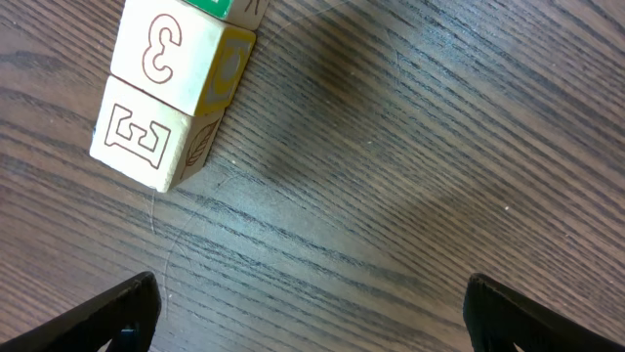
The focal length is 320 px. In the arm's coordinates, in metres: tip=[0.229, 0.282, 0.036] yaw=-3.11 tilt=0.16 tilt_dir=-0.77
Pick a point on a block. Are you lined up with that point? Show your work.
Block: pixel (152, 142)
Where the gripper would land: (321, 223)
Offset right in the picture ≈ -0.053 m
Offset up in the picture ≈ 0.041 m
Picture right, in the arm's axes = (cos(yaw), sin(yaw)) = (cos(-3.11), sin(-3.11)) = (-1.000, -0.032)
Picture up, in the arm's axes = (-sin(yaw), cos(yaw)) = (0.032, -1.000)
Move = offset right · picture right + offset up · picture up = -0.053 · (-1.000, -0.032) + 0.041 · (0.032, -1.000) = (0.054, -0.039) m
Goal = tip + move = (0.229, 0.282) + (0.054, -0.039) = (0.283, 0.243) m
Length of the move = √(0.054² + (-0.039)²) = 0.067 m
Lined up (within 0.02 m)? 0.067 ≥ 0.02, so no
